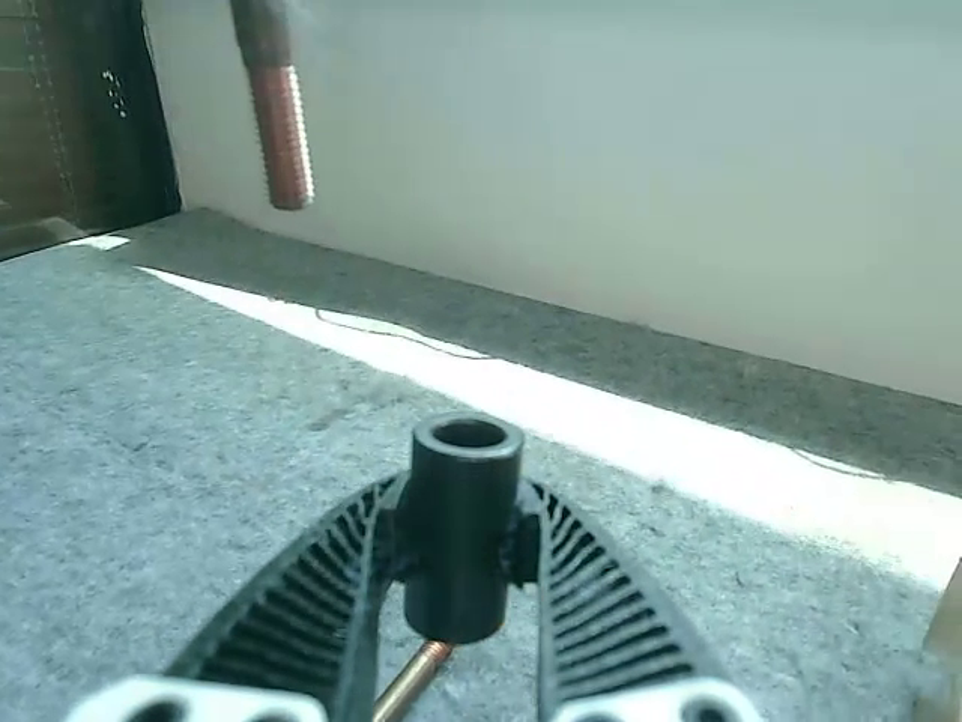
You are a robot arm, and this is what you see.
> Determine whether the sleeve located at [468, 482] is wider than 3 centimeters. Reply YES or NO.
NO.
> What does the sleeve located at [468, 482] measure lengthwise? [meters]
~0.040 meters.
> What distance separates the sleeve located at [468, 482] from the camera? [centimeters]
~10.9 centimeters.
